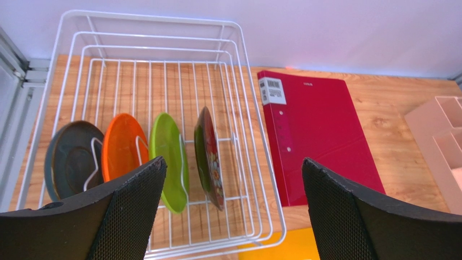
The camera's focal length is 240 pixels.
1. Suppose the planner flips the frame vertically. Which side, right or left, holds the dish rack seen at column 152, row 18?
left
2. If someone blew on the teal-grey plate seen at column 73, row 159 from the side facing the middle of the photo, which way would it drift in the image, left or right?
left
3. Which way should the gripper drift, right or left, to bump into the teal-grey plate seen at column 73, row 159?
left
